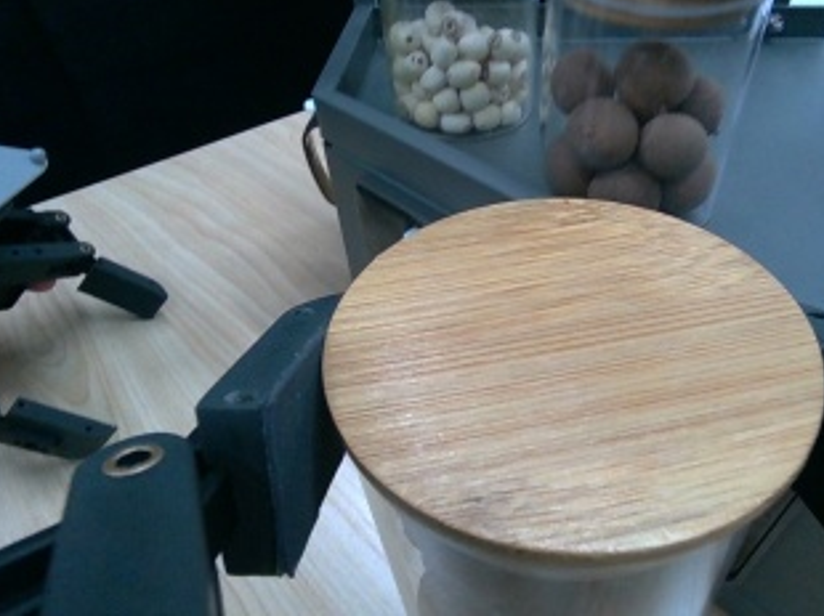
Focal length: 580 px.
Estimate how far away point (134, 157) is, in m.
1.024
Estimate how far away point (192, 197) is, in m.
0.384
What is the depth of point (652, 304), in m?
0.065
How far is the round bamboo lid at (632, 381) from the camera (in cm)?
5.8
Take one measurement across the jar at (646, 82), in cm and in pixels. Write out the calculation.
Actual size: about 5.3 cm
Edge pixels: (543, 62), (739, 101)
Size in pixels = sqrt((739 - 543)^2 + (101 - 62)^2) = 200 px
